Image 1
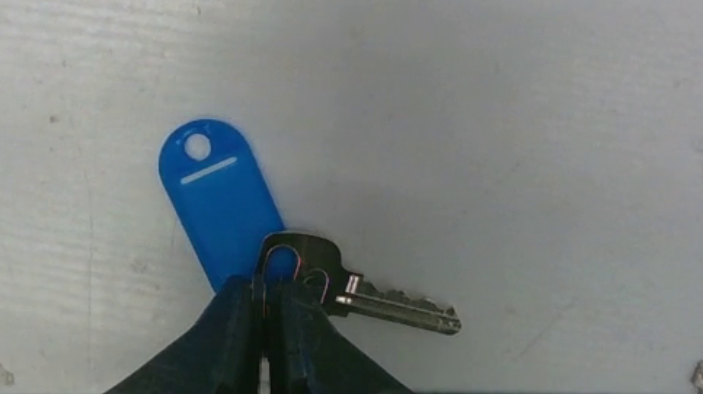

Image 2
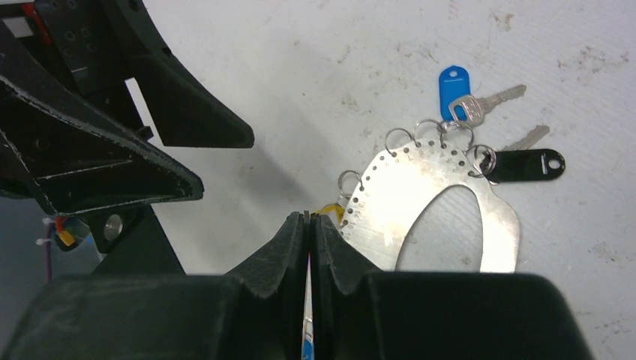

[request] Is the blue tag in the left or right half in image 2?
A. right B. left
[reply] A
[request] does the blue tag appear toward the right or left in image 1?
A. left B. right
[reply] A
